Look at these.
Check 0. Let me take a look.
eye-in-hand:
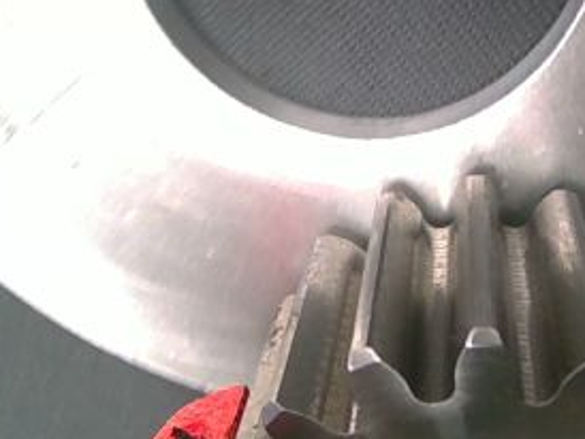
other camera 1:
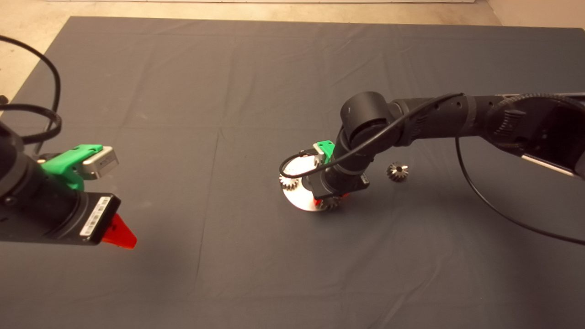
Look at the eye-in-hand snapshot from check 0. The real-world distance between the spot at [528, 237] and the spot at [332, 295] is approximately 2.3 centimeters.
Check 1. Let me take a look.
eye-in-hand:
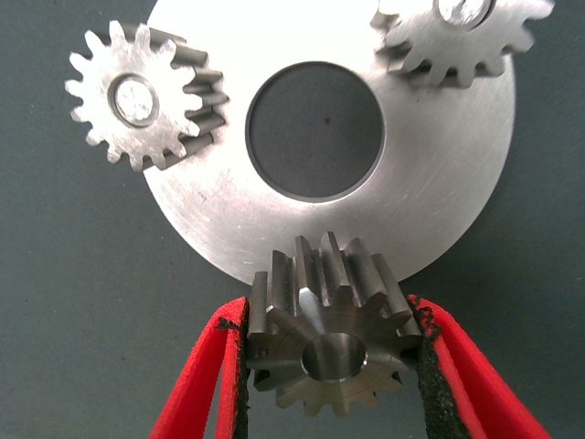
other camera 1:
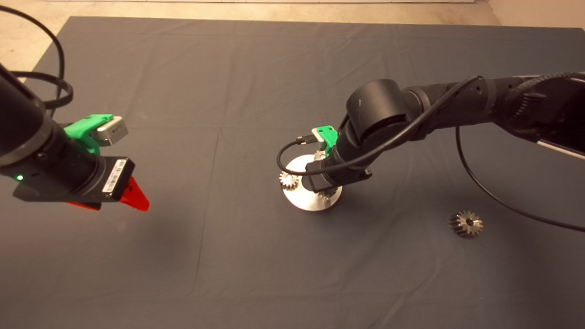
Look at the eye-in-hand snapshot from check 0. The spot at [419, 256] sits 8.8 centimeters from the camera.
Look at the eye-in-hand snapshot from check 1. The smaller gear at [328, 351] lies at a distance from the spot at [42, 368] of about 19.7 centimeters.
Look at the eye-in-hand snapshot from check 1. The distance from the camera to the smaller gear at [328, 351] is 8.5 centimeters.
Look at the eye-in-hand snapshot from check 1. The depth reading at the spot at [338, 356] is 8.5 centimeters.
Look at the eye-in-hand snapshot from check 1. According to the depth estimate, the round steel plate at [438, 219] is 14.2 centimeters from the camera.
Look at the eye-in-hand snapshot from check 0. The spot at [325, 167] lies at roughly 10.2 centimeters from the camera.
